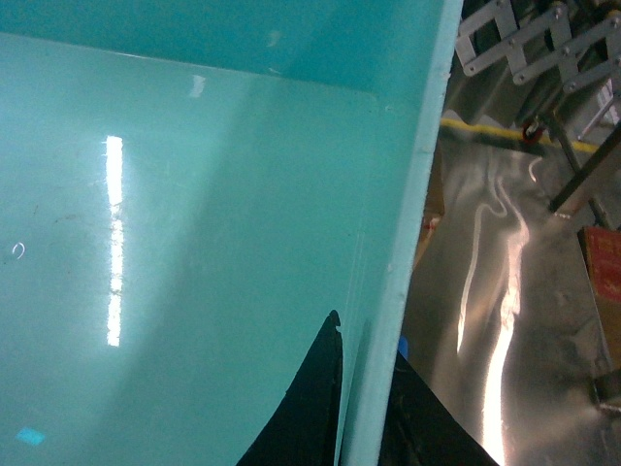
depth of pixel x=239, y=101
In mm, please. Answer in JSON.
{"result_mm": 185}
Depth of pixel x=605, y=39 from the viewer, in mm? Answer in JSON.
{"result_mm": 743}
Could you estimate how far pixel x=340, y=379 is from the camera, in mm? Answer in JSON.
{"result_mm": 76}
